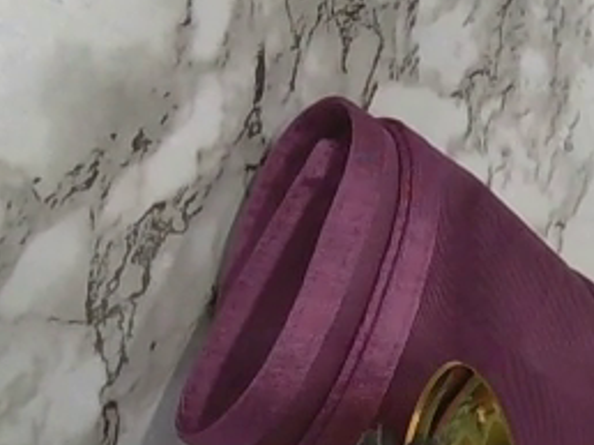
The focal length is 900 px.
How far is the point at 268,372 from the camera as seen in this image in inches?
6.43

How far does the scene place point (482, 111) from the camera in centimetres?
24.2

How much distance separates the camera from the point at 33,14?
0.610 ft

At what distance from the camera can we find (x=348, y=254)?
0.173 metres

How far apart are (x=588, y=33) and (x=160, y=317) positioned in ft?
0.524

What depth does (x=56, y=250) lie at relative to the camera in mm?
180

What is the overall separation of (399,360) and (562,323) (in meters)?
0.062

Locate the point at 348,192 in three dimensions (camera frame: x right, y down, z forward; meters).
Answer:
(0.010, -0.005, 0.176)

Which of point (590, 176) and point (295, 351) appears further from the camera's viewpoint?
point (590, 176)

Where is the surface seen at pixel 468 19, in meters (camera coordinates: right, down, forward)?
(0.046, -0.054, 0.244)

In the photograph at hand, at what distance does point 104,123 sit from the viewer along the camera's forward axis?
0.622 feet

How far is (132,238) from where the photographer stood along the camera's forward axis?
0.616 ft

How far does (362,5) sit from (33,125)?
0.086 m

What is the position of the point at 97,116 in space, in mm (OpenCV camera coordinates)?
(-38, -20, 189)

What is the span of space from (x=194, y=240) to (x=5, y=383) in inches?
1.84

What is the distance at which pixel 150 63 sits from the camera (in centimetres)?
19.7

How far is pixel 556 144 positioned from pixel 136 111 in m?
0.122

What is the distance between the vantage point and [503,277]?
205 millimetres

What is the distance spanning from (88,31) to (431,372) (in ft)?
0.313
